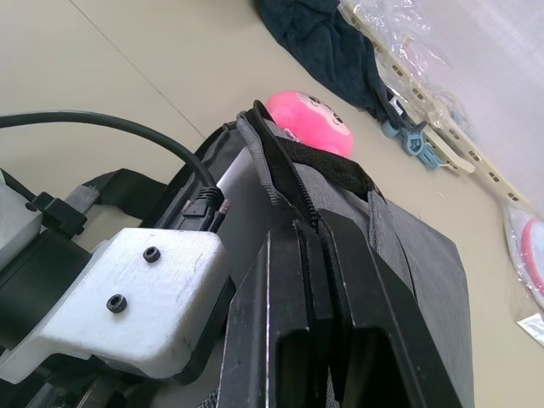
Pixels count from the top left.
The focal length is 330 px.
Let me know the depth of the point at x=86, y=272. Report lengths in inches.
4.5 in
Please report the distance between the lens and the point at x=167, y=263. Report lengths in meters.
0.108 m
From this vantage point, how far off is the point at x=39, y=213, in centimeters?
13.2 cm
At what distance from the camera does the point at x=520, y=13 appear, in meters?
0.622 m
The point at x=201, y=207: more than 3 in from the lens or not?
Yes
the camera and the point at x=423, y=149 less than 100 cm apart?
Yes
